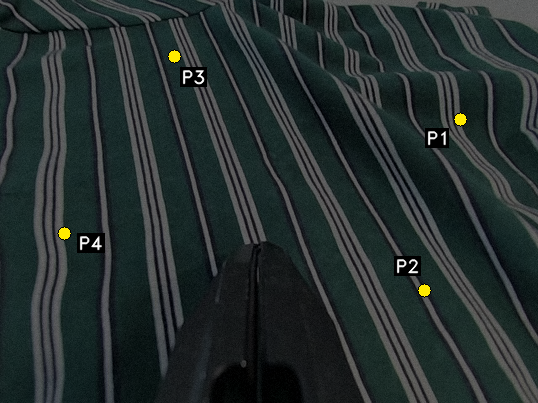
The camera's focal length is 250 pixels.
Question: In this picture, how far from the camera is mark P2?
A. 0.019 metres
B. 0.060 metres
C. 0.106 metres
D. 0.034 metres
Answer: C

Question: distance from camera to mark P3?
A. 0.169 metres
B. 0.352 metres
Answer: A

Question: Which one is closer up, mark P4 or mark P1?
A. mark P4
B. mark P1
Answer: A

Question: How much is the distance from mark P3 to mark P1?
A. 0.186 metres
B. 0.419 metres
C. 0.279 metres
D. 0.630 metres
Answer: A

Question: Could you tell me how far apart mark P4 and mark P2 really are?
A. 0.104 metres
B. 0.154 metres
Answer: B

